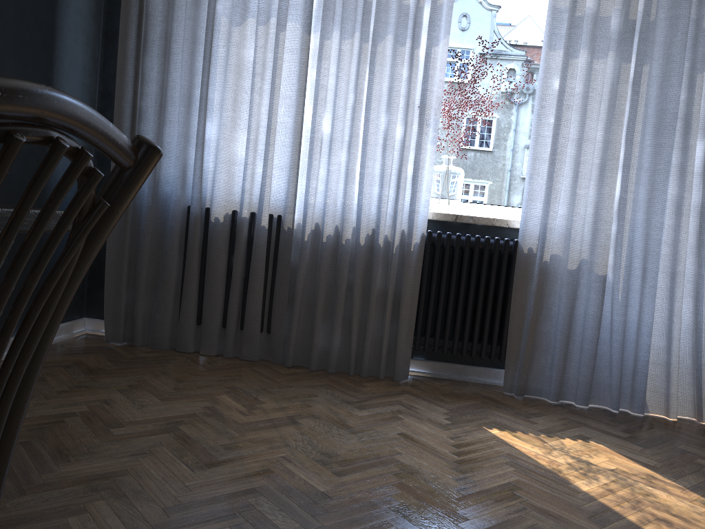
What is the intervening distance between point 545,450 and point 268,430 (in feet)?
3.27

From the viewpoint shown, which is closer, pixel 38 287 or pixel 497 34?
pixel 38 287

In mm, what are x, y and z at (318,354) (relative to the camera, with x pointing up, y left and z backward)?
(-394, 168, -3001)

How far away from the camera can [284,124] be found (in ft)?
9.81

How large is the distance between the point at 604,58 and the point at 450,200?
0.93 metres

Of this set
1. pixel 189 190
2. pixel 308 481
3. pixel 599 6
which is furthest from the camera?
pixel 189 190

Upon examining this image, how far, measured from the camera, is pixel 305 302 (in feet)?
9.90

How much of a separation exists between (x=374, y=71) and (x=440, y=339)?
1.32 m

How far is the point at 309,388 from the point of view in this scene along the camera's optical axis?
268 centimetres

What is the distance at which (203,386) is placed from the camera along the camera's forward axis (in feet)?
8.38

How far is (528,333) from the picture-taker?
287cm

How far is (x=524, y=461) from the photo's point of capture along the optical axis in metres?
2.08

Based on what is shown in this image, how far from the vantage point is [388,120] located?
9.41 feet

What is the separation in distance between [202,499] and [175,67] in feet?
7.26

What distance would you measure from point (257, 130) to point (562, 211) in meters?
1.52

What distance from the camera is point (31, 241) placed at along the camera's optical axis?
0.44 meters

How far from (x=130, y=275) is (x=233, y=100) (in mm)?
1036

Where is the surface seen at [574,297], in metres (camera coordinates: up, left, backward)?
(-0.11, -1.04, -2.85)

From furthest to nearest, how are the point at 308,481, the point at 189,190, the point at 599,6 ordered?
the point at 189,190 > the point at 599,6 > the point at 308,481

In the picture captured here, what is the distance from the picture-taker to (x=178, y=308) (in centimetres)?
312

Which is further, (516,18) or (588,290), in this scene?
(516,18)

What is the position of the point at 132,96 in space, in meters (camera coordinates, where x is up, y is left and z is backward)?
(0.88, 1.09, -3.03)

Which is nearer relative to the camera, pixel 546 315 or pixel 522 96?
pixel 546 315
